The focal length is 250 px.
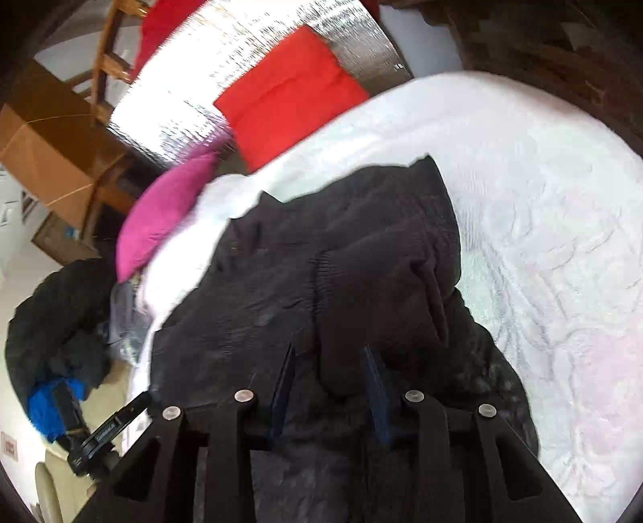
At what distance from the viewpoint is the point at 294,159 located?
46.6 centimetres

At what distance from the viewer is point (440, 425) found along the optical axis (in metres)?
0.059

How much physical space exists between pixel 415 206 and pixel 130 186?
1.058 meters

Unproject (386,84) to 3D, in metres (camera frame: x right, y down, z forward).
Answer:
(0.205, -0.669, 0.623)

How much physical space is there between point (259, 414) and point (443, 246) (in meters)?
0.143

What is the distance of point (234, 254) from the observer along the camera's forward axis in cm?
36.3

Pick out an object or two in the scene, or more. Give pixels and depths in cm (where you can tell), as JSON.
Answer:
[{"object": "cardboard box", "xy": [48, 153]}, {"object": "jacket", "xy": [342, 262], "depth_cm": 18.4}, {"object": "bedspread", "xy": [542, 241]}]

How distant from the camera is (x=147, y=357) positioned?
1.761ft

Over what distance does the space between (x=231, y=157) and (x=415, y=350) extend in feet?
2.897

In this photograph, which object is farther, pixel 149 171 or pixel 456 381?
pixel 149 171

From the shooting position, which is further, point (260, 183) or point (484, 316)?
point (260, 183)

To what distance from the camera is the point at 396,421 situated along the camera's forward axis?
0.068 metres

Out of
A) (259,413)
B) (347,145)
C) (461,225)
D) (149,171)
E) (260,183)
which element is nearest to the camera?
(259,413)

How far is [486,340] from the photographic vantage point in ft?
0.399

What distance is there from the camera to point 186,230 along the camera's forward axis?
0.533 meters

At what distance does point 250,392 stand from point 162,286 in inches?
26.89

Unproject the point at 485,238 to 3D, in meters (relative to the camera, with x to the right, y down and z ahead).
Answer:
(0.131, -0.036, 0.171)

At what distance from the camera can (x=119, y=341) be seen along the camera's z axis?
562mm
